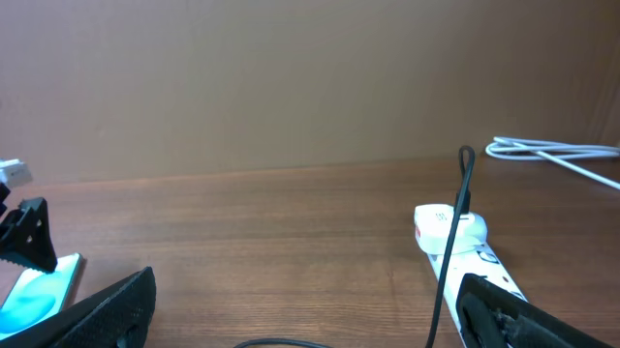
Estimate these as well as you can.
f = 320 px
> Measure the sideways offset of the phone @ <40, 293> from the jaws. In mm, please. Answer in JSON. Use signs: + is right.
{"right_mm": -315}
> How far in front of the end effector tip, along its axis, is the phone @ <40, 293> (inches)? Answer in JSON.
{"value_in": 7.9}
